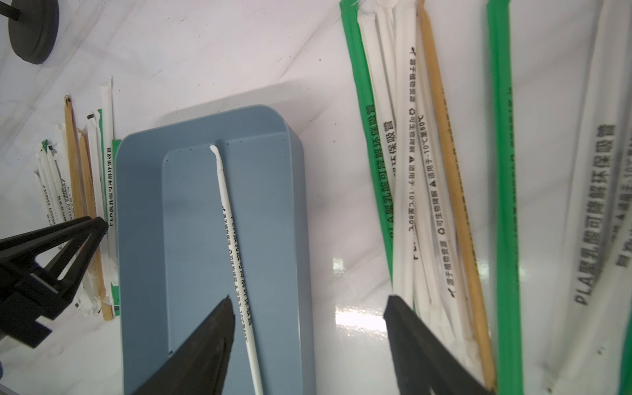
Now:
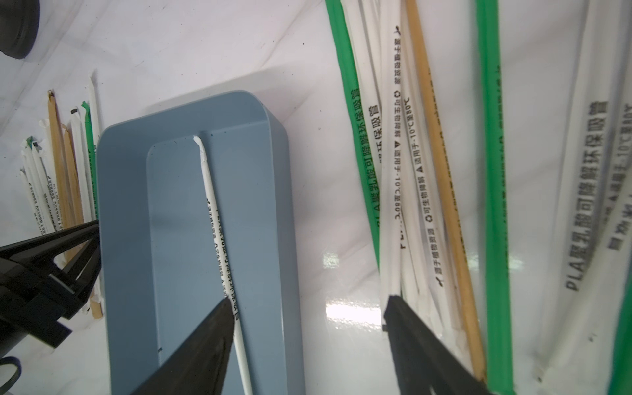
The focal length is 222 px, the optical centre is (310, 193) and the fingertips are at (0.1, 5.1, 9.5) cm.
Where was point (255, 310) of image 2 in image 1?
[268, 316]
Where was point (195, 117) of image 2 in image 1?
[213, 128]
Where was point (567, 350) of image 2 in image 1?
[577, 362]
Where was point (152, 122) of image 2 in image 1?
[170, 132]
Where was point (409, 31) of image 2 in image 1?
[424, 52]
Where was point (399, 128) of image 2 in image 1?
[413, 144]
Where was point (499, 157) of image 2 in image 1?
[510, 174]
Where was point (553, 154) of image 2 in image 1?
[562, 173]
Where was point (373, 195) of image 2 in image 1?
[387, 207]
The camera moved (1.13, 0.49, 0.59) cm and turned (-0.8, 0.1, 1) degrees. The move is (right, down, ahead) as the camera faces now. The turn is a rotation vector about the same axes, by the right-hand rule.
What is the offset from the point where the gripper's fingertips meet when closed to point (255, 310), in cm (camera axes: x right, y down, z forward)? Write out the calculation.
Match in image 1: (268, 316)
Lens distortion: small
With the camera's turn undone = (268, 316) rotated by (0.8, -0.1, -1) degrees = (270, 313)
Disparity in x = 270 - 255 = 15 px
Pixels from centre = 270 - 310 = -40 px
Depth = (focal length * move right - pixels from centre * move ahead) / disparity = (222 * 1.13 - (-40) * 0.59) / 15 = (250.86 - (-23.6)) / 15 = 274.46 / 15 = 18.3 cm
Right of the camera: about -4.5 cm
Down from the camera: about 9.0 cm
Offset = (right, down, depth) - fingertips = (-4.5, 9.0, 18.3) - (0.1, 5.1, 9.5) = (-4.6, 3.9, 8.8) cm
Would closing now pinch that exact spot? no
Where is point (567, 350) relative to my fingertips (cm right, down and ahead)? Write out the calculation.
Match in image 1: (577, 362)
Lens distortion: small
With the camera's turn undone = (577, 362) rotated by (0.8, -0.1, -1) degrees = (576, 352)
Disparity in x = 576 - 567 = 9 px, too small to triangulate
Depth by eye: about 11.7 cm
Right of the camera: about 13.6 cm
Down from the camera: about 7.8 cm
Offset = (right, down, depth) - fingertips = (13.6, 7.8, 11.7) - (0.1, 5.1, 9.5) = (13.5, 2.7, 2.2) cm
Would closing now pinch that exact spot? no
